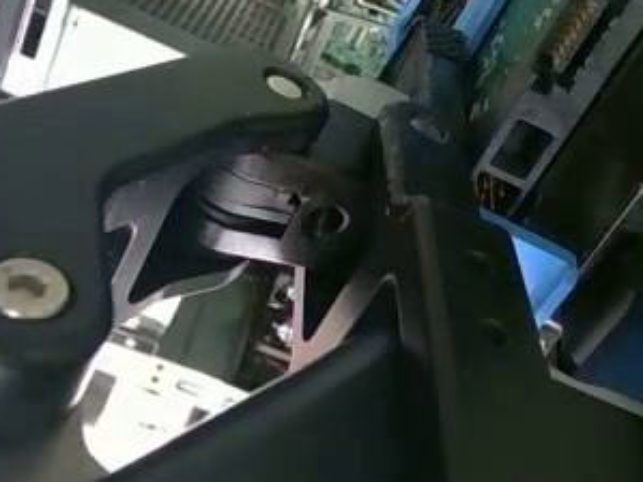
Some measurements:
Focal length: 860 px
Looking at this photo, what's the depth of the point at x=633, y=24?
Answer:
approximately 107 mm
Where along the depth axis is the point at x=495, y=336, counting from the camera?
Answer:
approximately 81 mm
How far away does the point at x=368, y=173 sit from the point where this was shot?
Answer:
approximately 114 mm
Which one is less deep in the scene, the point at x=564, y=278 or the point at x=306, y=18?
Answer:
the point at x=564, y=278
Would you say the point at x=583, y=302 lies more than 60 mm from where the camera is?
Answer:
yes
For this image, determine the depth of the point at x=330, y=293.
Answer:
approximately 111 mm
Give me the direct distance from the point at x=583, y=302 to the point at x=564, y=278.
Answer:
approximately 5 mm
